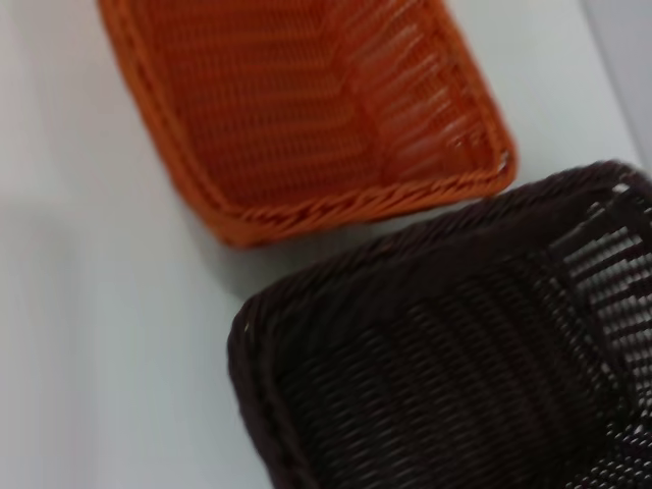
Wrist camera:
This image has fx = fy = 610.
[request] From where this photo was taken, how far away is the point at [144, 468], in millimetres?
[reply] 309 mm
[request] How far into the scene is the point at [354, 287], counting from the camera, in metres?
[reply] 0.30 m
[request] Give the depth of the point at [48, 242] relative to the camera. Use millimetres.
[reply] 330 mm
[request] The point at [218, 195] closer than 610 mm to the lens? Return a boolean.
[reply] true
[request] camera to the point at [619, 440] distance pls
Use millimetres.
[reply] 409 mm
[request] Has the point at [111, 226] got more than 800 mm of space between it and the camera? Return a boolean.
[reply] false
